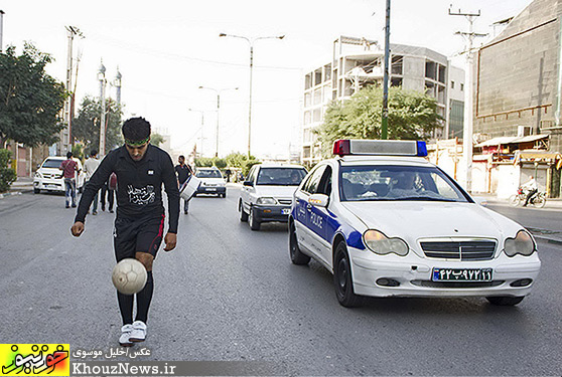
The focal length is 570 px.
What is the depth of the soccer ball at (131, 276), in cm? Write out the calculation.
Endpoints: (129, 258), (129, 295)
Real size ≈ 26.9 cm
Apparent size = 295 - 258 = 37 px
Distance from the camera = focal length · real size / apparent size = 570 · 26.9 / 37 = 414.4 cm
